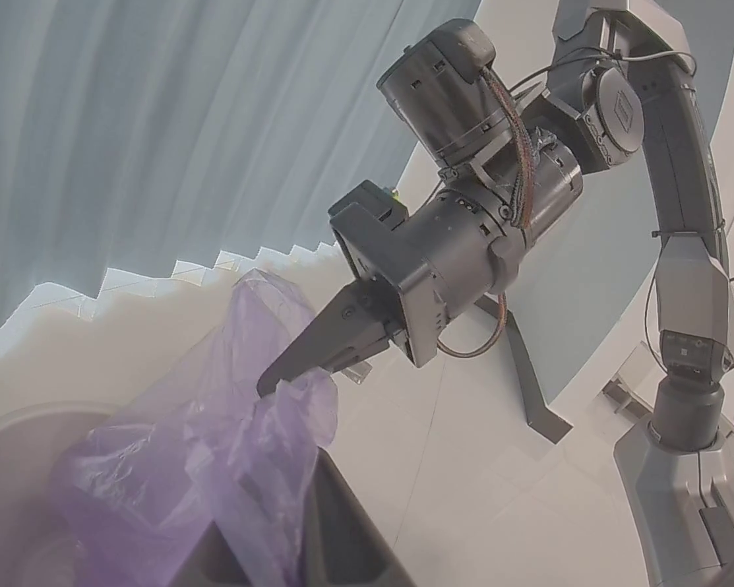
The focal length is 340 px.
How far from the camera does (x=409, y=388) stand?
0.961 metres

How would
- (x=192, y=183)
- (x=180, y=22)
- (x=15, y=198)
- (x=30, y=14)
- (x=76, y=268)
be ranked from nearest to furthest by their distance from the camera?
(x=30, y=14) → (x=15, y=198) → (x=180, y=22) → (x=76, y=268) → (x=192, y=183)

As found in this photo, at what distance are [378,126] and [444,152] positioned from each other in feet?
3.942

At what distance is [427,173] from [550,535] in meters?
1.721

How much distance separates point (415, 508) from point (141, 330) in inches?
25.38

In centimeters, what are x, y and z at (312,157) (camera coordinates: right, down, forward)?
(-16.1, -42.8, 102.0)

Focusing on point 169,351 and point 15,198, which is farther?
point 169,351

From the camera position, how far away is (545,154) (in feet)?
0.658

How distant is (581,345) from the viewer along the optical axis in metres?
1.149

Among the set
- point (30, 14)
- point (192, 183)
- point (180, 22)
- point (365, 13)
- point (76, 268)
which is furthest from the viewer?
point (365, 13)

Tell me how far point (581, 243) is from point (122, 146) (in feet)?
6.169

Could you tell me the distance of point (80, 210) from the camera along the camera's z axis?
0.441 m

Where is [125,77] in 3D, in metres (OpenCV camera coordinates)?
(-0.354, -0.337, 0.374)

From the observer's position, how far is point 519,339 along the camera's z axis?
67.69 inches

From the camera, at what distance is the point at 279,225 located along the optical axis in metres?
1.093

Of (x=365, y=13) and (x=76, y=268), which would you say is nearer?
(x=76, y=268)

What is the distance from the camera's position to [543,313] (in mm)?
1648

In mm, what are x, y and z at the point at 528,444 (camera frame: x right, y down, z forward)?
(528, 473, 1033)

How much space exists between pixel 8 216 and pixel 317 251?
48.03 inches

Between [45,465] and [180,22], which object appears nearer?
[45,465]

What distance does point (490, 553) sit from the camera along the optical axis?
1.934 feet

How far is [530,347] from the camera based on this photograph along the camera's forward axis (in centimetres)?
154.4

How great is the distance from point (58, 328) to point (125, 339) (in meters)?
0.134
